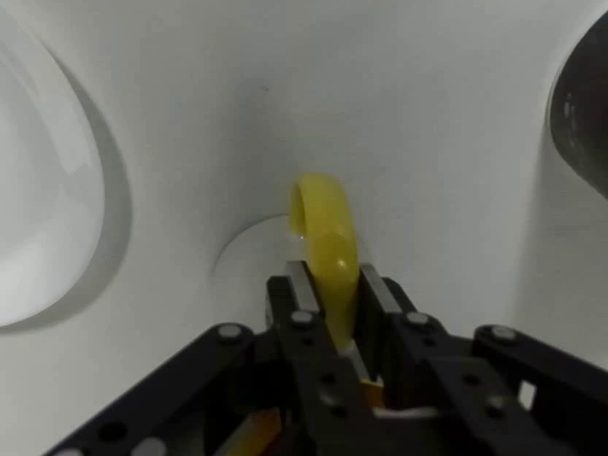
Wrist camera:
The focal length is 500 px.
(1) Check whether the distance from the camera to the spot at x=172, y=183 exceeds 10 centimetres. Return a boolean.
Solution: True
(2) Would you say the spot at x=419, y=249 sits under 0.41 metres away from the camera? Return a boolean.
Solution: True
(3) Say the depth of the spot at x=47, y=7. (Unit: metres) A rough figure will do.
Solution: 0.18 metres
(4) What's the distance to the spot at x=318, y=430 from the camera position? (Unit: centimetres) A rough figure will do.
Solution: 8 centimetres
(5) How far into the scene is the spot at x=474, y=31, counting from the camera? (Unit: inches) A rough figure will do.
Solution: 8 inches
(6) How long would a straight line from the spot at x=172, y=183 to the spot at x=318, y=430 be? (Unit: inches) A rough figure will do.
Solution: 6 inches
